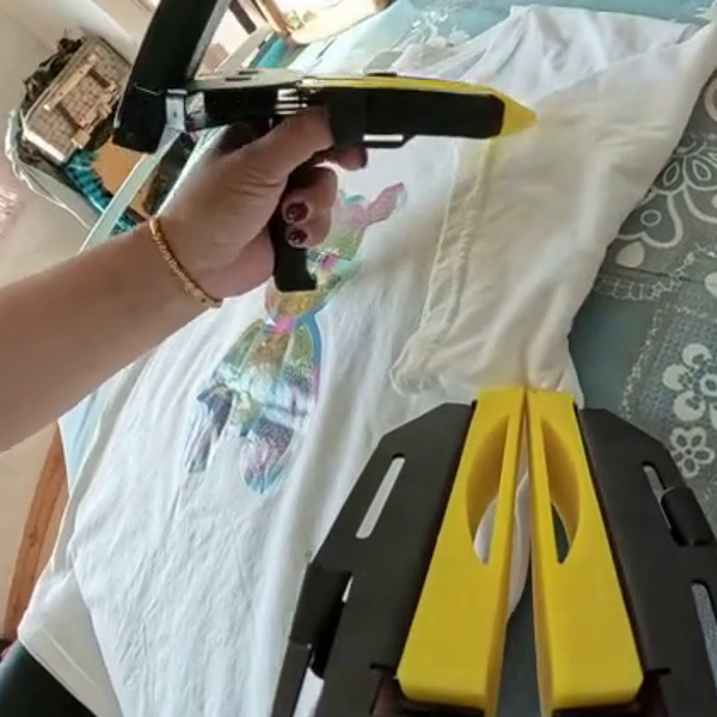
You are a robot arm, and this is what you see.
the depth at point <443, 142>, in inches? Reply in plain English. Depth: 13.8in.
What's the front-to-back distance from point <605, 344> to point <503, 215>, relative to the camera, in inches? Reply in plain English. Roughly 3.1in.
point <629, 627> vs point <627, 121>, which is further away
Reply in plain English. Point <627, 121> is deeper.
Which has the larger depth value, point <218, 642> or point <581, 327>? Reply in plain English. Looks like point <218, 642>.
